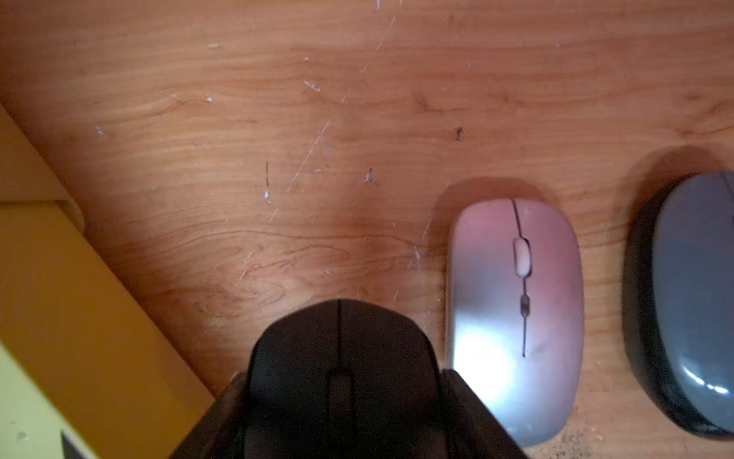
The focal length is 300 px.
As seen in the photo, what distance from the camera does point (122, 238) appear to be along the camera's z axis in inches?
5.71

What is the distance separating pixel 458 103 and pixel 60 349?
0.613 ft

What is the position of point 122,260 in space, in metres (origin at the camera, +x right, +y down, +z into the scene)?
(-0.127, 0.015, 0.146)

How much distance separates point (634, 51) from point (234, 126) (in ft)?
0.631

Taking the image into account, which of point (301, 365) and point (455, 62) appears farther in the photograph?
point (455, 62)

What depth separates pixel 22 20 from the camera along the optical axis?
13.3 centimetres

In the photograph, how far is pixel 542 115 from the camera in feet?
0.477

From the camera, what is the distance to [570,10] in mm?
142

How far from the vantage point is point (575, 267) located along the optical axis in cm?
13.3

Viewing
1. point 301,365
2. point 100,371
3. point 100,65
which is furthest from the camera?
point 100,65

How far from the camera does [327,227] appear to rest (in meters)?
0.147

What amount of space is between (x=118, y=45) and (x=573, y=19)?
219mm

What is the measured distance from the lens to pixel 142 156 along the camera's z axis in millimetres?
141

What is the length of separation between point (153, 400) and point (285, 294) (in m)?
0.067

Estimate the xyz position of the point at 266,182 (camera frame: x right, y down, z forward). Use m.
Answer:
(-0.050, -0.022, 0.144)

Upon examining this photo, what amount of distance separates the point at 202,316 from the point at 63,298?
5.5 centimetres

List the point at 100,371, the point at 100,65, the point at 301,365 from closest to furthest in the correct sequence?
1. the point at 301,365
2. the point at 100,371
3. the point at 100,65

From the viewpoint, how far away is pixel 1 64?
13.5 centimetres

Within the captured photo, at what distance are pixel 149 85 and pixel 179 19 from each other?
3.3cm

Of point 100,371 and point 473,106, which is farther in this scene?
point 473,106

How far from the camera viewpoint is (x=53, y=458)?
0.509ft

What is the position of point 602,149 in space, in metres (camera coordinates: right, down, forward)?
(0.111, -0.036, 0.148)

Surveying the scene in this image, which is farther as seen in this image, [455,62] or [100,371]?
[455,62]
